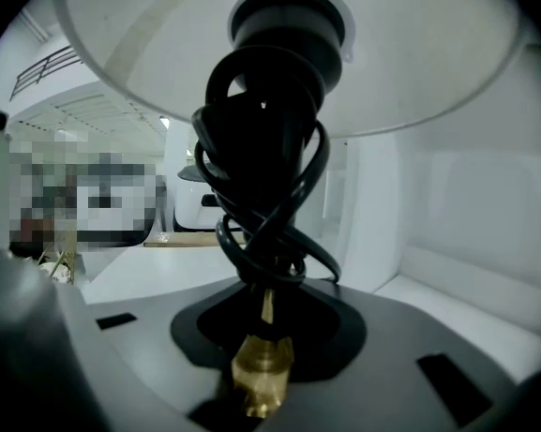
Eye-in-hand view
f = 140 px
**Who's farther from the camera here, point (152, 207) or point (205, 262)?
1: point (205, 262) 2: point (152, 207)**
2: point (152, 207)

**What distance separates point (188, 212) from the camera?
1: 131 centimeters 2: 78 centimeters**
2: 78 centimeters

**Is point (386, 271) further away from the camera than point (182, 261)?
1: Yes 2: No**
2: No

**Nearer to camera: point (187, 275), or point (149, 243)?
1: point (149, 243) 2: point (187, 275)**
2: point (187, 275)

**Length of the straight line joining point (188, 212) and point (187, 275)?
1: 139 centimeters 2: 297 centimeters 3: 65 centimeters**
3: 65 centimeters

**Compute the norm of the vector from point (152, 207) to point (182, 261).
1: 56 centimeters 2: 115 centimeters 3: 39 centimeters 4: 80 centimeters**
4: 80 centimeters

